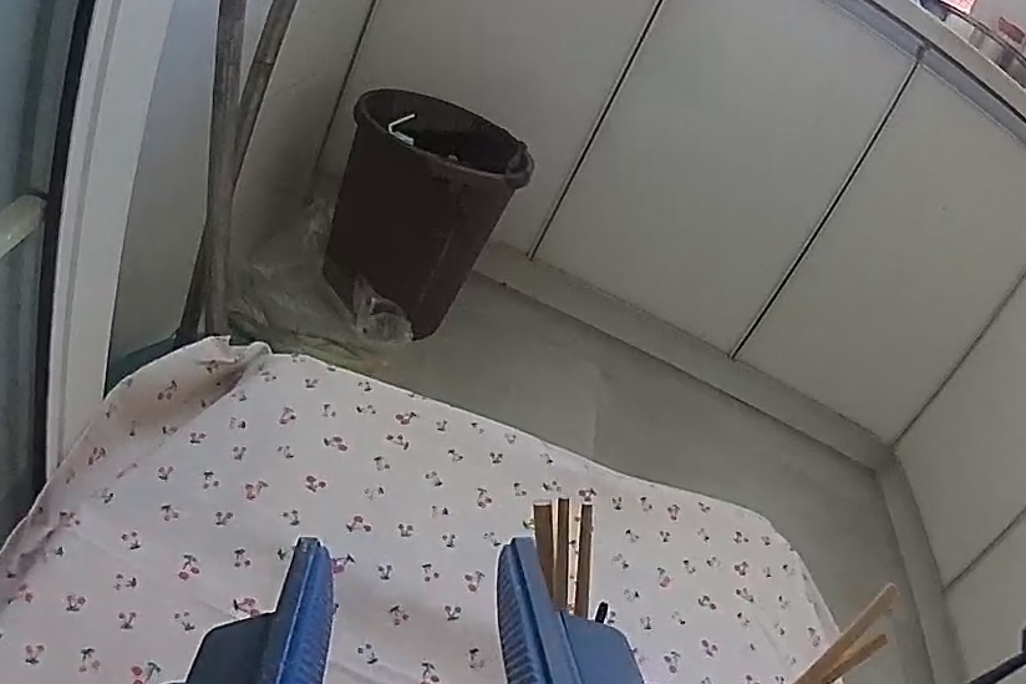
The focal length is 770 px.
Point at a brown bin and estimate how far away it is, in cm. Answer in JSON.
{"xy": [430, 177], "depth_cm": 94.5}
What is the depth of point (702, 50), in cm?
102.3
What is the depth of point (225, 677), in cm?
8.5
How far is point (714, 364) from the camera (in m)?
1.31
